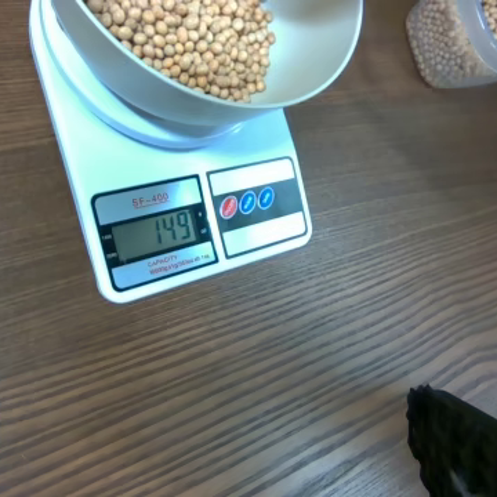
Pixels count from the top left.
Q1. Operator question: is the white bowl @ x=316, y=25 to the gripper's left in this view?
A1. no

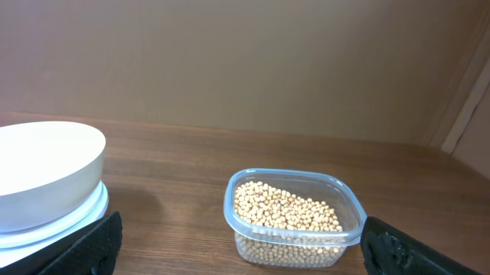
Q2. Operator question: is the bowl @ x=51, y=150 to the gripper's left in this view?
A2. yes

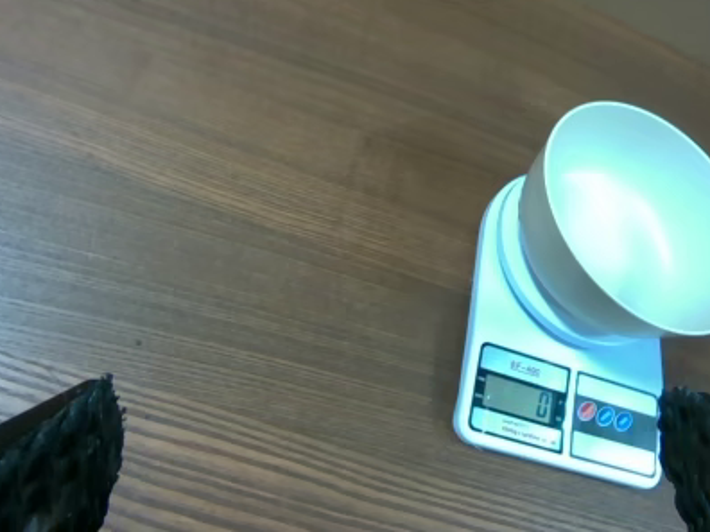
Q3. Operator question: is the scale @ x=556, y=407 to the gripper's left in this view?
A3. no

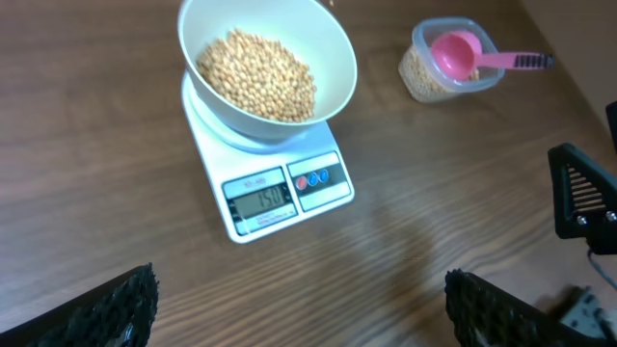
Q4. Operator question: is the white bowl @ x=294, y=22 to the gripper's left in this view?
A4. yes

